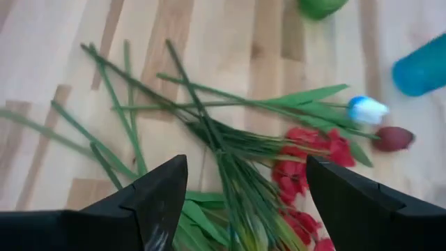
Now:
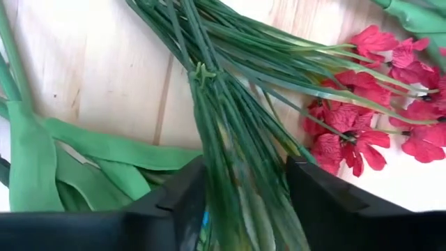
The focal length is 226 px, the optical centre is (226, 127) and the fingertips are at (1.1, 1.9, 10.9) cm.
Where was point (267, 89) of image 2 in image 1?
[252, 159]
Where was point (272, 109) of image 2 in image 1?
[255, 168]
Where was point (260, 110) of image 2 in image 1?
[248, 168]
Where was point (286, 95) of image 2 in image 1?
[260, 162]
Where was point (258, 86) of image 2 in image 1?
[246, 158]
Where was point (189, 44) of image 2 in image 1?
[214, 142]
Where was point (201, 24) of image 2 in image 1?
[219, 134]
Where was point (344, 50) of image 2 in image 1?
[284, 138]
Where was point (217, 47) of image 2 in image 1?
[226, 142]
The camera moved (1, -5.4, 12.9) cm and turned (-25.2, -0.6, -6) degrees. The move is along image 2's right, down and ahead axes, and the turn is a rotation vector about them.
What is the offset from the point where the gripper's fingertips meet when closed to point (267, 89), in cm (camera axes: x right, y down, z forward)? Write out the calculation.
Match in image 1: (252, 159)
Lens distortion: small
Corrected for the turn = (252, 159) rotated by (25.2, 0.6, 6) degrees = (257, 60)
Disparity in y = 60 − 89 = -29 px
Pixels from centre = 60 − 127 = -67 px
Depth = (focal length × move down − pixels from centre × move ahead) / disparity = (226 × (-5.4) − (-67) × 12.9) / (-29) = (-1220.4 − (-864.3)) / (-29) = -356.1 / (-29) = 12.3 cm
Right of the camera = (x − centre x) × depth / focal length = (267 − 226) × 12.3 / 226 = 2.2 cm
Down from the camera = (y − centre y) × depth / focal length = (89 − 127) × 12.3 / 226 = -2.1 cm
Offset = (right, down, depth) − fingertips = (2.2, -2.1, 12.3) − (1.1, 1.9, 10.9) = (1.1, -4.0, 1.4) cm
Would closing now pinch that exact spot? no
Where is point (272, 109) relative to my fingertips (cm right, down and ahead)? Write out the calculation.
Match in image 1: (255, 168)
Lens distortion: small
Corrected for the turn = (255, 168) rotated by (25.2, 0.6, 6) degrees = (259, 70)
Disparity in y = 70 − 109 = -39 px
Pixels from centre = 70 − 127 = -57 px
Depth = (focal length × move down − pixels from centre × move ahead) / disparity = (226 × (-5.4) − (-57) × 12.9) / (-39) = (-1220.4 − (-735.3)) / (-39) = -485.1 / (-39) = 12.4 cm
Right of the camera = (x − centre x) × depth / focal length = (272 − 226) × 12.4 / 226 = 2.5 cm
Down from the camera = (y − centre y) × depth / focal length = (109 − 127) × 12.4 / 226 = -1.0 cm
Offset = (right, down, depth) − fingertips = (2.5, -1.0, 12.4) − (1.1, 1.9, 10.9) = (1.4, -2.9, 1.5) cm
Would closing now pinch that exact spot? no
